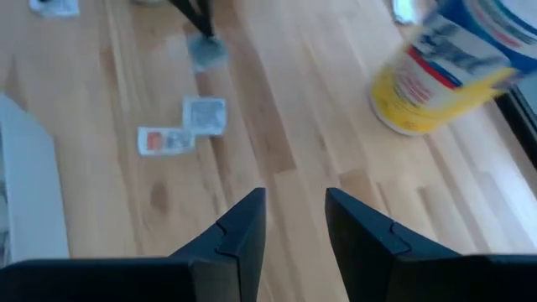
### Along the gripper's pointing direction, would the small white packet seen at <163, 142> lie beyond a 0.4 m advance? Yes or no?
No.

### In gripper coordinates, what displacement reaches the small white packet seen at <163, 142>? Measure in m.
Left 0.135 m, down 0.042 m, forward 0.191 m.

